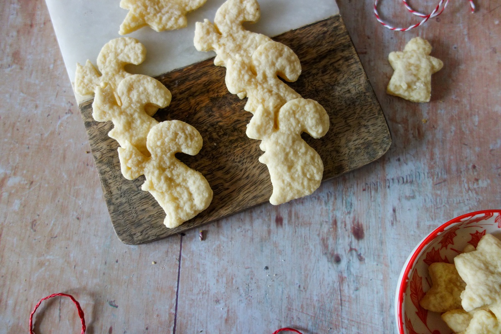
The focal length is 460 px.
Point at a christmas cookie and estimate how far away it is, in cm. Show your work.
Pixel: (413, 71)
Endpoints: (406, 99), (420, 37)
Size in pixels = sqrt((420 - 406)^2 + (99 - 37)^2) = 64 px
True size: about 4.4 cm
Distance = focal length * true size / size in pixels = 460 * 4.4 / 64 = 31.6 cm
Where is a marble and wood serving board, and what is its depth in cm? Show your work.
Pixel: (229, 135)
Endpoints: (104, 195), (367, 79)
Size in pixels = sqrt((367 - 104)^2 + (195 - 79)^2) = 287 px
True size: about 19.8 cm
Distance = focal length * true size / size in pixels = 460 * 19.8 / 287 = 31.7 cm
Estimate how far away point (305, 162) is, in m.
0.304
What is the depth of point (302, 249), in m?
0.327
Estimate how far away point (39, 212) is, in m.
0.333
